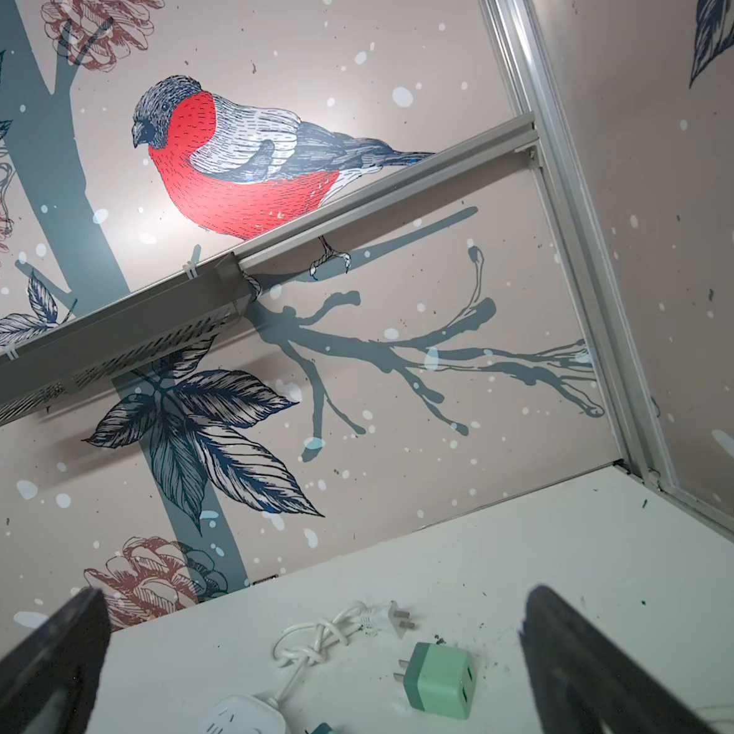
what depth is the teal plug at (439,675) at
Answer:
32 cm
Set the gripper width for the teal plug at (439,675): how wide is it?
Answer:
5 cm
